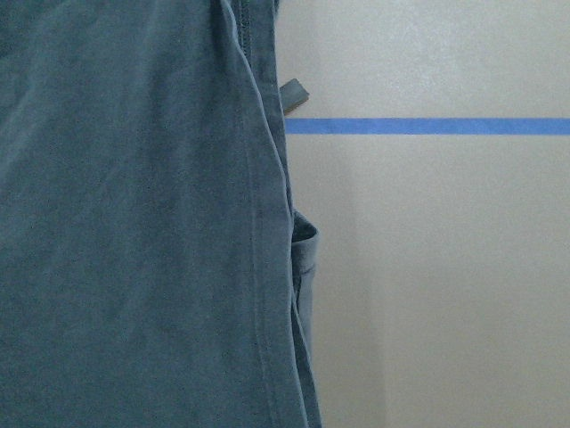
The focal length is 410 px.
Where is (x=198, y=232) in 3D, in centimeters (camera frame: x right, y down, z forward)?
(-4.8, 1.1, 22.5)

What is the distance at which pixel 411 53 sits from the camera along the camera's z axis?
25.1 cm

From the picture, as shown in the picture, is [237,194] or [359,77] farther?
[359,77]

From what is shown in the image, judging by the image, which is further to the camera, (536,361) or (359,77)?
(359,77)

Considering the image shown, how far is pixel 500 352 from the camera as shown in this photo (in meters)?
0.216

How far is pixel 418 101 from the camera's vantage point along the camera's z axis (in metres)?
0.245

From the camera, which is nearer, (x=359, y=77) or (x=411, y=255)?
(x=411, y=255)

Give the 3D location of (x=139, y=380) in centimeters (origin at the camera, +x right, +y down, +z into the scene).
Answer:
(-7.7, 8.8, 21.6)

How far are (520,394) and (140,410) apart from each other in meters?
0.197

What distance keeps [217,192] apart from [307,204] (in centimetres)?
5.2

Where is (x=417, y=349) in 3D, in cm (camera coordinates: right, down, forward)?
(7.0, 7.3, 21.9)

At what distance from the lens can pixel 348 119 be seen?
0.805 ft

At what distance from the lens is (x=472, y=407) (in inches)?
8.35

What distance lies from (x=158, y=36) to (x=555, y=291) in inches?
10.34

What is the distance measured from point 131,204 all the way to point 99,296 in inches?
2.11

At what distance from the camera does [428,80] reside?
0.809ft

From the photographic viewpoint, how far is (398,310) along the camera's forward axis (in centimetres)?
22.3

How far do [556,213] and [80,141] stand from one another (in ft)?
0.892

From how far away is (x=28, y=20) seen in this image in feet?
0.850

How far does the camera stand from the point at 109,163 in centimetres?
23.6

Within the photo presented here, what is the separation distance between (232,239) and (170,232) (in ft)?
0.115
